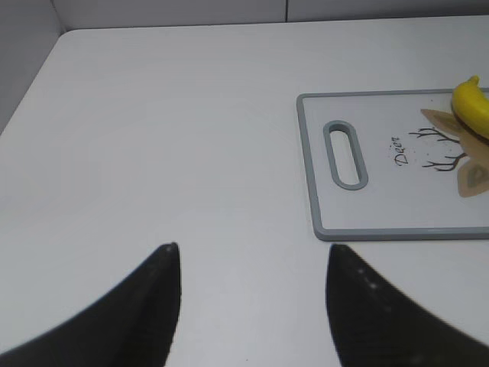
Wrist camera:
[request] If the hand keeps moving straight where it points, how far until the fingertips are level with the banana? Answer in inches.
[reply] 14.0
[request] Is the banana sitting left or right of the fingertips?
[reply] right
